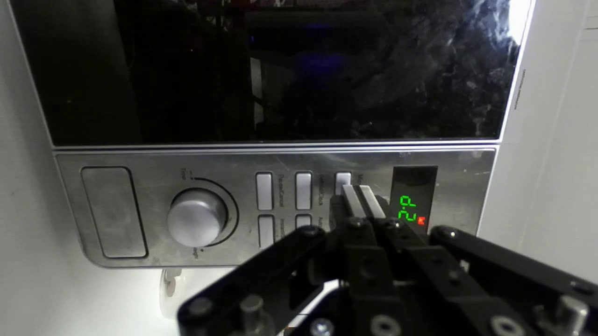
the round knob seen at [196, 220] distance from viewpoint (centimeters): 18.8
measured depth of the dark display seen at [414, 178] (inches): 7.5
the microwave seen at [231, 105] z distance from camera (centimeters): 17.7
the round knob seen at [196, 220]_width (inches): 1.2
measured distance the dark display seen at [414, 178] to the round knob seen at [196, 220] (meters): 0.123
